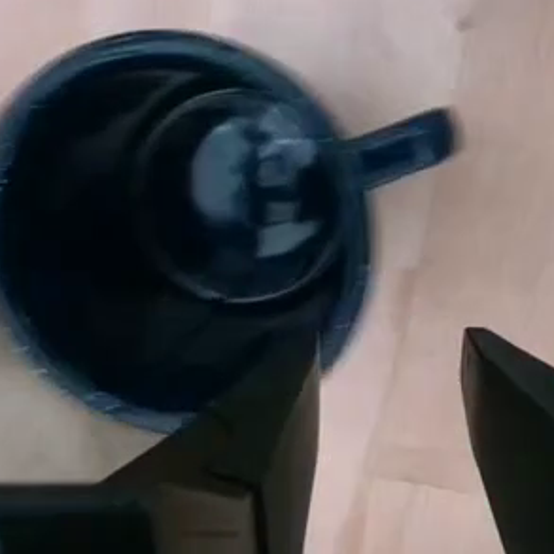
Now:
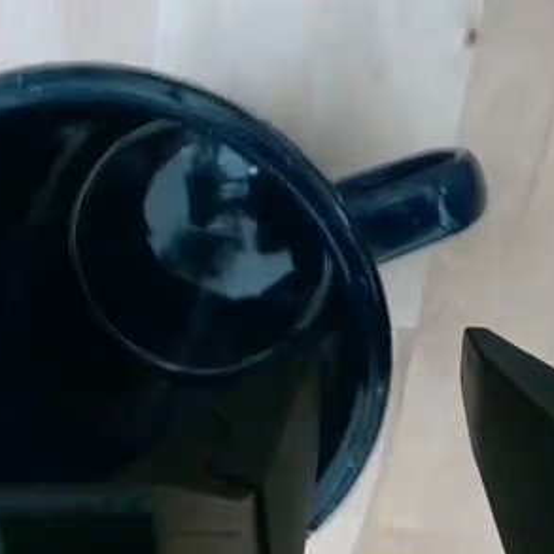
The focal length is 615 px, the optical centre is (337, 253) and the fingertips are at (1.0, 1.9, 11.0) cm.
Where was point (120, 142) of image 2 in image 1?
[183, 105]
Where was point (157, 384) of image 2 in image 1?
[203, 302]
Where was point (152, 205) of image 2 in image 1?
[198, 164]
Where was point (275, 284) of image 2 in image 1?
[297, 245]
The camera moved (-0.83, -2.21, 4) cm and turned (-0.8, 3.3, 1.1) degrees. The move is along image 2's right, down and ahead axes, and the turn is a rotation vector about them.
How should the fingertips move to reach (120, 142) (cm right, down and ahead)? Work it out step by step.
Same point in image 1: (183, 105)
Lens distortion: small
Corrected for the turn = (183, 105) rotated by (0.8, -3.3, -1.1) degrees = (141, 97)
Parallax in y = 97 − 142 = -45 px
Pixels from centre = 97 − 253 = -156 px
Depth = (focal length × move down − pixels from centre × move ahead) ÷ parallax = (615 × (-2.21) − (-156) × 4) ÷ (-45) = (-1359.15 − (-624)) ÷ (-45) = -735.15 ÷ (-45) = 16.3 cm
Right of the camera = (x − centre x) × depth ÷ focal length = (120 − 337) × 16.3 ÷ 615 = -5.8 cm
Down from the camera = (y − centre y) × depth ÷ focal length = (142 − 253) × 16.3 ÷ 615 = -2.9 cm
Offset = (right, down, depth) − fingertips = (-5.8, -2.9, 16.3) − (1.0, 1.9, 11.0) = (-6.8, -4.8, 5.3) cm
Between the fingers? no
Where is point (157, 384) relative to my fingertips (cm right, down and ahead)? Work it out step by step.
Same point in image 1: (203, 302)
Lens distortion: small
Corrected for the turn = (203, 302) rotated by (0.8, -3.3, -1.1) degrees = (166, 297)
Parallax in y = 297 − 384 = -87 px
Pixels from centre = 297 − 253 = 44 px
Depth = (focal length × move down − pixels from centre × move ahead) ÷ parallax = (615 × (-2.21) − 44 × 4) ÷ (-87) = (-1359.15 − 176) ÷ (-87) = -1535.15 ÷ (-87) = 17.6 cm
Right of the camera = (x − centre x) × depth ÷ focal length = (157 − 337) × 17.6 ÷ 615 = -5.2 cm
Down from the camera = (y − centre y) × depth ÷ focal length = (384 − 253) × 17.6 ÷ 615 = 3.7 cm
Offset = (right, down, depth) − fingertips = (-5.2, 3.7, 17.6) − (1.0, 1.9, 11.0) = (-6.2, 1.8, 6.6) cm
Between the fingers? no
